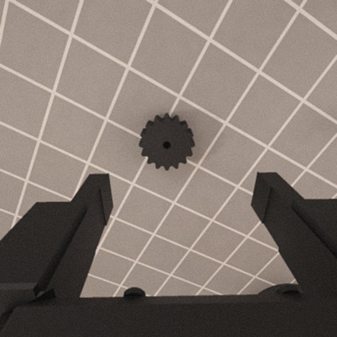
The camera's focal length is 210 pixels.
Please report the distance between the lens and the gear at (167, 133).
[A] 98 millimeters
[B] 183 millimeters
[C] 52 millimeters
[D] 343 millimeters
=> B
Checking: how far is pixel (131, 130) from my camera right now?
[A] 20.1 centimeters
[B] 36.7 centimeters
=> A
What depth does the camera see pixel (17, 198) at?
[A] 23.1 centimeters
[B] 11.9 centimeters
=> A
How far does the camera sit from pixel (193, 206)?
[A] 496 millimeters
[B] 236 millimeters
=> B
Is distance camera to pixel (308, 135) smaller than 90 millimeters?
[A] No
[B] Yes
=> A
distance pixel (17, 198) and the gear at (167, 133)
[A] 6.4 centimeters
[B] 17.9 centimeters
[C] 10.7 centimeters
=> B
